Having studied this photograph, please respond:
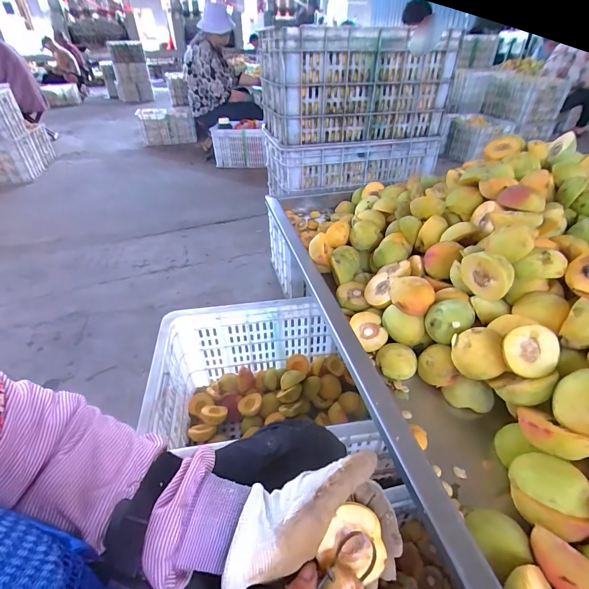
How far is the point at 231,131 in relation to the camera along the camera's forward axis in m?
2.479

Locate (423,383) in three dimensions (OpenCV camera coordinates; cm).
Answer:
(17.6, 12.2, 45.9)

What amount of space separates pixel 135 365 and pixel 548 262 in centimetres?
105.2

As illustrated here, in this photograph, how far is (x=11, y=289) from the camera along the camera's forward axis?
1.359 metres

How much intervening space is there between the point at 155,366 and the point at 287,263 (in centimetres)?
62.9

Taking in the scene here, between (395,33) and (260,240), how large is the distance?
1.010 metres

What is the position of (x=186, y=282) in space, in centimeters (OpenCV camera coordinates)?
(-44.2, -4.9, 137.9)

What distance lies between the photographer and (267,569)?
240 mm

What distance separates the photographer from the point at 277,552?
236 mm

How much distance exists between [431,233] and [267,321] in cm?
42.7

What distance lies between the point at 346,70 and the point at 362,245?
523 mm

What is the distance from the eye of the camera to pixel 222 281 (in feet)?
4.459

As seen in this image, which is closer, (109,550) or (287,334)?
(109,550)

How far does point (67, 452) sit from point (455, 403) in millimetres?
411

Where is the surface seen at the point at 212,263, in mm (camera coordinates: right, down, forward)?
(-369, -138, 1509)

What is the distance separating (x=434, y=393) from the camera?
45.4 cm

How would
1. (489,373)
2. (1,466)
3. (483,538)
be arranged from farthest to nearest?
(489,373) > (483,538) > (1,466)

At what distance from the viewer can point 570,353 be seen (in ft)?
1.241

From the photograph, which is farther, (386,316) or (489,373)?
(386,316)

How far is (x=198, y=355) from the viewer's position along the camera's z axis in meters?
0.860

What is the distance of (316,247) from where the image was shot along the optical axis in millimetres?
607

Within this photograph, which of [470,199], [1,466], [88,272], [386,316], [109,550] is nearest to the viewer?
[1,466]

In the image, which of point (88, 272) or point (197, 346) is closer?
point (197, 346)
